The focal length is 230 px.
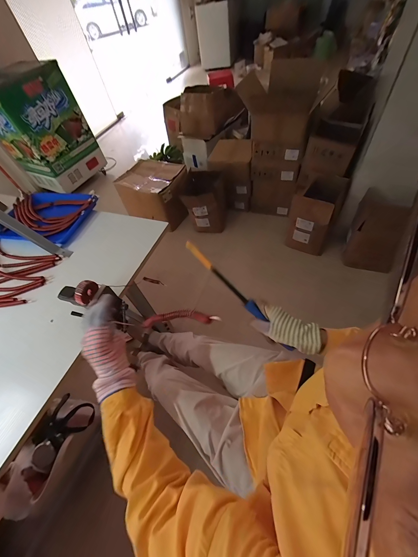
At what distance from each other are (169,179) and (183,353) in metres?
1.258

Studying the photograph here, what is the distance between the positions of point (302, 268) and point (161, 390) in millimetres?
1383

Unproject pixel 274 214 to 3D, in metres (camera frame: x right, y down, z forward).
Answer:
(0.501, -0.490, 1.735)

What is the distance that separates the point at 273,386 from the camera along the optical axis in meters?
0.568

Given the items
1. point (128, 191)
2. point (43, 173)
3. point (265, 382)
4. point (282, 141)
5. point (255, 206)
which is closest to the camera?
point (265, 382)

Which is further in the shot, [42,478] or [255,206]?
[255,206]

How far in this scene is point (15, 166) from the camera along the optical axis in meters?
2.036

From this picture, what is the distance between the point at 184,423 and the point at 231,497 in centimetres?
33.3

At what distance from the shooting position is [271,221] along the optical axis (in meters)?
1.771

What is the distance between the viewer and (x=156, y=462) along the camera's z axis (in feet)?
1.027

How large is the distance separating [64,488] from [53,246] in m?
0.877

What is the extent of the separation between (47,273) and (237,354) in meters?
0.592

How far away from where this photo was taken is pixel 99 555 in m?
0.797

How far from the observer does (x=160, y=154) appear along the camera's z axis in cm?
201.0

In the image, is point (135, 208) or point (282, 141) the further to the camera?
point (135, 208)

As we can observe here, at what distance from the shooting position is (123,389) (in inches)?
14.13

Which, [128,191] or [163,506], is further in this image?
[128,191]

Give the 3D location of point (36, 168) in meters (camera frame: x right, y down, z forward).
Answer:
(-1.488, -0.958, 1.943)

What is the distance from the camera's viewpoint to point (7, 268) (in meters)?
0.678

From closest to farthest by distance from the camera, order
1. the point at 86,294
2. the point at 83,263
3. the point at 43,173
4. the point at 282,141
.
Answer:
the point at 86,294
the point at 83,263
the point at 282,141
the point at 43,173

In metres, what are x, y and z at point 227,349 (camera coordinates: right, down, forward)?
(0.054, 0.205, 0.655)

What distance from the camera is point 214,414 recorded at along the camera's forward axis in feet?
1.838

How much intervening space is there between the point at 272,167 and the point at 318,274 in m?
0.804
